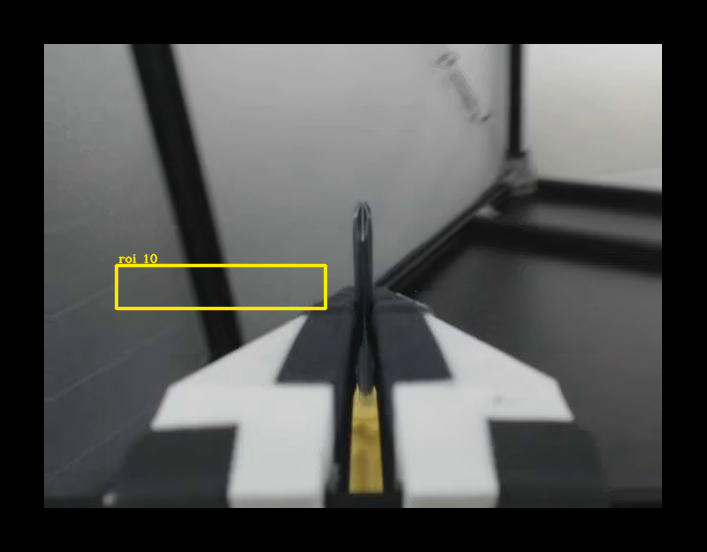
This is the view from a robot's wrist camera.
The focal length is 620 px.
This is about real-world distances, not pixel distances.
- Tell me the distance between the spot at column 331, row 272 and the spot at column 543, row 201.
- 39.7 centimeters
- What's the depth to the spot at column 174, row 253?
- 38.3 centimeters
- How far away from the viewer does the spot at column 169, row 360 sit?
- 40.0 centimeters
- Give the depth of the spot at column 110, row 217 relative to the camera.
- 34.0 centimeters
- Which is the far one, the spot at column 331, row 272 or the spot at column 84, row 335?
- the spot at column 331, row 272
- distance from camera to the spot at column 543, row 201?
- 81.5 centimeters
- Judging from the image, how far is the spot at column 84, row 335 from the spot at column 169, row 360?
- 6.8 centimeters
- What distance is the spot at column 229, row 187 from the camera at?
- 40.6 centimeters
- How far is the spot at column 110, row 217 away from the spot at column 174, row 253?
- 5.2 centimeters
